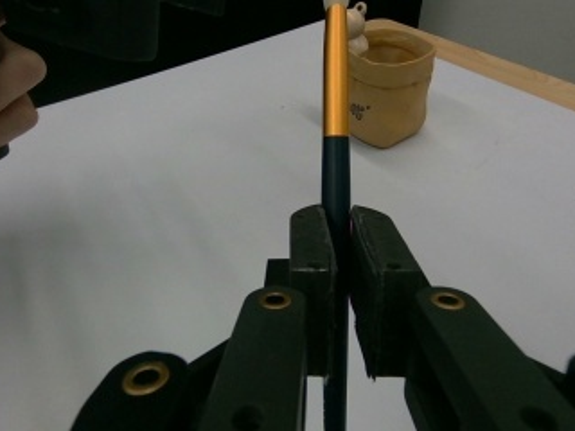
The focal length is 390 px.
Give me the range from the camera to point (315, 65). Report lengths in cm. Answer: 47.4cm
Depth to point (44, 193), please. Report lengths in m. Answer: 0.337m
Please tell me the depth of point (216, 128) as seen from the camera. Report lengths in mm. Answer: 389mm
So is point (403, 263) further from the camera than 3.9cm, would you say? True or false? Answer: True
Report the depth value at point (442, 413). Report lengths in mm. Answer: 62mm
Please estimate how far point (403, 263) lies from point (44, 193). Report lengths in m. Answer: 0.350m
